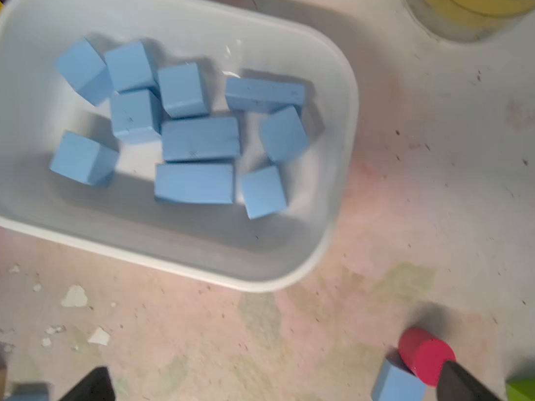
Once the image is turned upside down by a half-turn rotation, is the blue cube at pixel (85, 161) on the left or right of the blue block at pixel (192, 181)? right
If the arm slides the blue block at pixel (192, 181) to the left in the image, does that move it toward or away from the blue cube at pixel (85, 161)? toward
